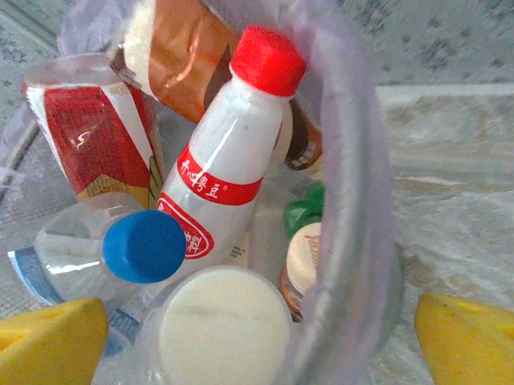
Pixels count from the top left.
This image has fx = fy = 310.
Reading the picture like a line of English text, which of the blue cap seen at [145, 242] or the red cap seen at [267, 60] would you reach first?
the blue cap
If the blue cap seen at [145, 242] stays put and the red cap seen at [267, 60] is nudged so they separate, which way is the red cap seen at [267, 60] nudged, right or left, as the camera sees it?
right
